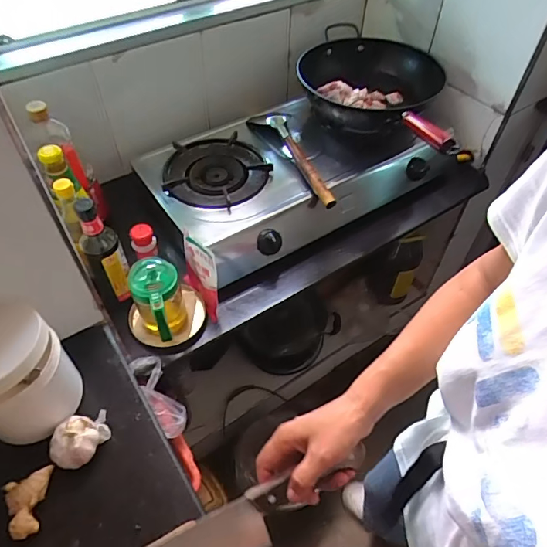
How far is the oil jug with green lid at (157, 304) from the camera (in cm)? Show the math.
Edges: (147, 257), (166, 342)
True size ≈ 15.5 cm
Size in the image = √((166 − 147)² + (342 − 257)²) = 87 px
Focal length ≈ 450 px
Depth = focal length × true size / size in the image = 450 × 15.5 / 87 = 80.2 cm
